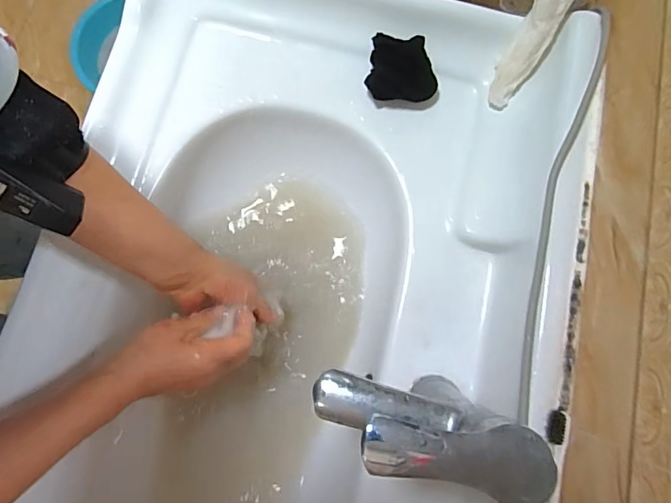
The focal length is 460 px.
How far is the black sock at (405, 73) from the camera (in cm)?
49.5
